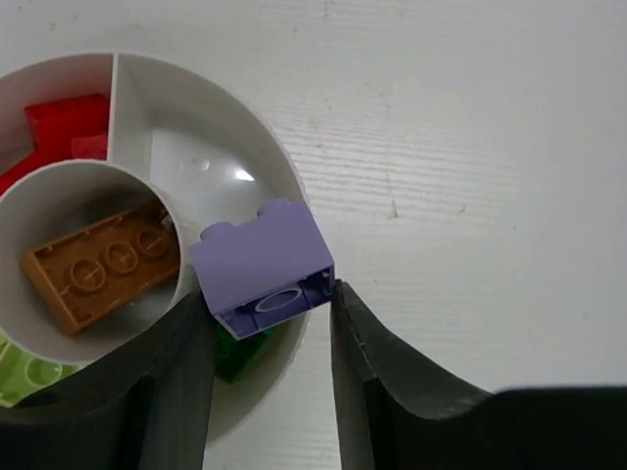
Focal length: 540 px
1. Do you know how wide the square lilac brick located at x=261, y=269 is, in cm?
3.1
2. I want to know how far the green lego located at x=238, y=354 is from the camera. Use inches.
8.8
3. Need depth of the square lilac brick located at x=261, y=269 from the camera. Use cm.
12.7
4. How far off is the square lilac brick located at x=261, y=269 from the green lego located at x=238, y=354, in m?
0.107
